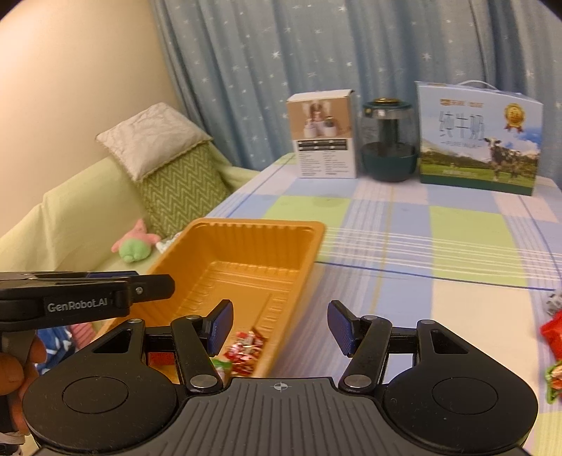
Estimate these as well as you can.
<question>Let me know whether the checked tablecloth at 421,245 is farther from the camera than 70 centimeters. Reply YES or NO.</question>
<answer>NO</answer>
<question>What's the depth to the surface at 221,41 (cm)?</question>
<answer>about 94.0 centimeters</answer>
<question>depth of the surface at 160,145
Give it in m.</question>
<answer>about 1.029 meters</answer>
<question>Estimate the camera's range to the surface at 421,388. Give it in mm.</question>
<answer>about 50 millimeters</answer>
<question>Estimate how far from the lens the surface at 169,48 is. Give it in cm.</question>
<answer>about 109.4 centimeters</answer>
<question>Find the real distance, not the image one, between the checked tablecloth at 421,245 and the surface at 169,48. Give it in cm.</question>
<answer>about 158.4 centimeters</answer>
